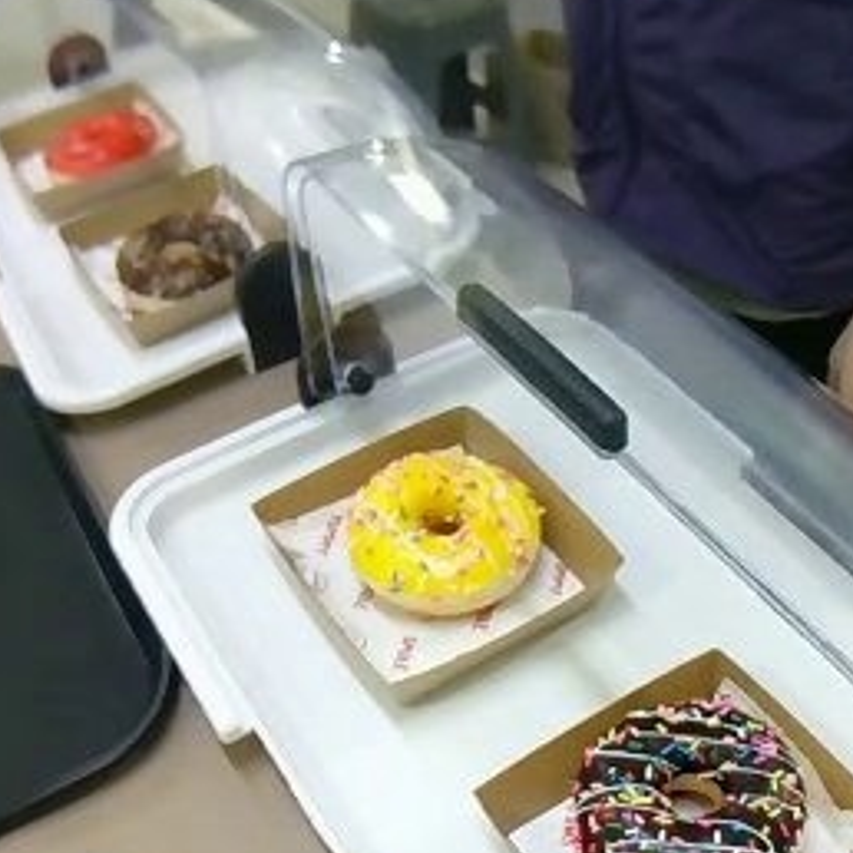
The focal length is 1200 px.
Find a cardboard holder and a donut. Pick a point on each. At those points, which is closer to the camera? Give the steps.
Cardboard holder: pixel (573, 533), depth ≈ 57.2 cm
Donut: pixel (705, 748), depth ≈ 47.1 cm
Comparison: 47.1 < 57.2
Closer to the camera: donut
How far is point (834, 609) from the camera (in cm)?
37.1
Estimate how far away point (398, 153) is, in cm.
57.5
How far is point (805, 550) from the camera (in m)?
0.384
